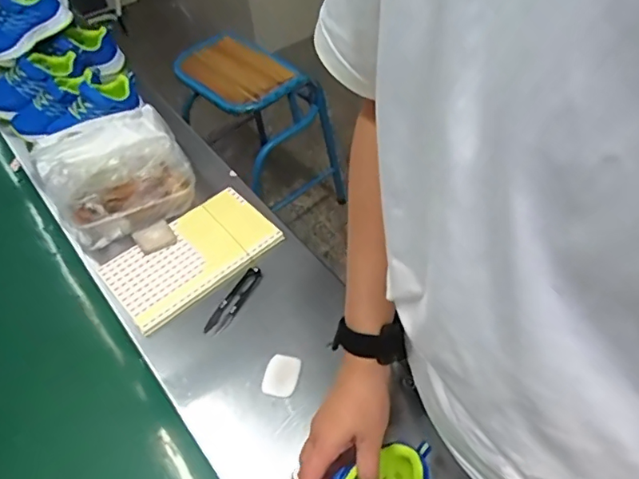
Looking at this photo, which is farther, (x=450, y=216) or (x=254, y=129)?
(x=254, y=129)

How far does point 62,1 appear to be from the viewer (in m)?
0.912

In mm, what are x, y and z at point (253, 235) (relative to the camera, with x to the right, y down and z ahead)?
(-87, -5, 716)

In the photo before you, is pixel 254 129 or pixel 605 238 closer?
pixel 605 238

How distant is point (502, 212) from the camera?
23.1cm

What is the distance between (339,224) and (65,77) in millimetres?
947

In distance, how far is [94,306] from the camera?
2.231 ft

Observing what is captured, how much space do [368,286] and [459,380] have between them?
0.153 meters

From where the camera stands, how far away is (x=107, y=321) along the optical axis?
66.8 centimetres

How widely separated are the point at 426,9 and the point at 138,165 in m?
0.626

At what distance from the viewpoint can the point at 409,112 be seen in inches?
10.12

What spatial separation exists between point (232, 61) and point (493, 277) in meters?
1.356

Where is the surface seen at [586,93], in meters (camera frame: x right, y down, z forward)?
(0.092, -0.050, 0.182)

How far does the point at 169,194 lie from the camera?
0.724 meters

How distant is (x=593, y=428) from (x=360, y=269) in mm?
229

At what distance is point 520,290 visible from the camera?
0.805 ft

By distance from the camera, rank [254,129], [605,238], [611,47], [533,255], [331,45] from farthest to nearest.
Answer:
[254,129], [331,45], [533,255], [605,238], [611,47]

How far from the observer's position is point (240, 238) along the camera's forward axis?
0.714 m

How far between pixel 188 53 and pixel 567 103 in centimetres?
131.7

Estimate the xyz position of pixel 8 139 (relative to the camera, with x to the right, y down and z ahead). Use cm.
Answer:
(-53.1, -17.1, 93.6)

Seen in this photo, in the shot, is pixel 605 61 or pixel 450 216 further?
pixel 450 216

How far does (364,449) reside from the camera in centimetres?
46.5

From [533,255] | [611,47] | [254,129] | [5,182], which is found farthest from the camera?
[254,129]
